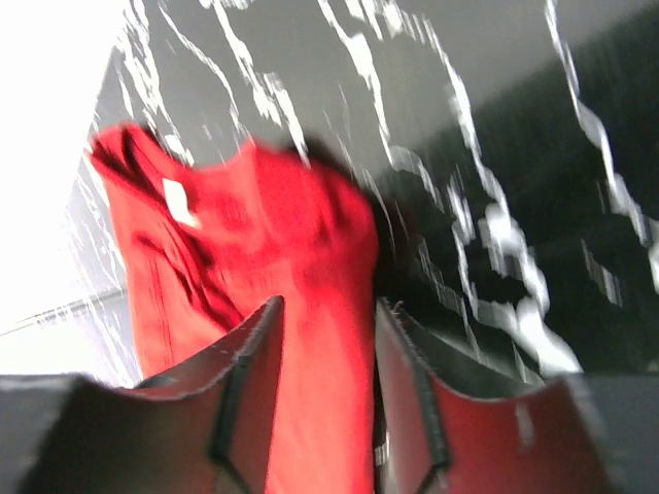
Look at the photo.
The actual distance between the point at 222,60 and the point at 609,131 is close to 149 mm.
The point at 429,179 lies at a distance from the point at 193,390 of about 90 mm.
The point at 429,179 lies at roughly 124 mm from the camera.
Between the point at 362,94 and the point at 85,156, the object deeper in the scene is the point at 85,156.
